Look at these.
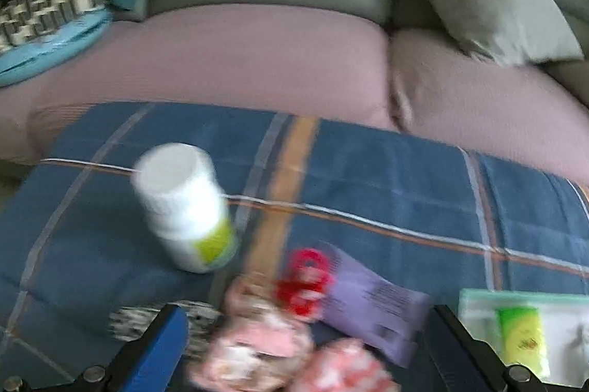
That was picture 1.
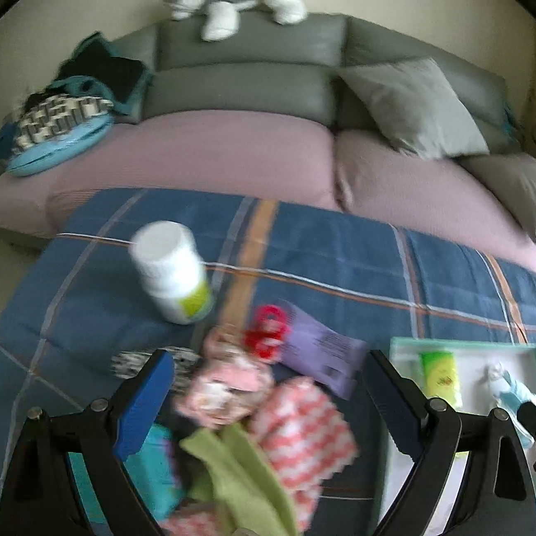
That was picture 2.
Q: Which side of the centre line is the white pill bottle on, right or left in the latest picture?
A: left
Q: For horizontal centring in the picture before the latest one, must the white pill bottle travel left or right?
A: right
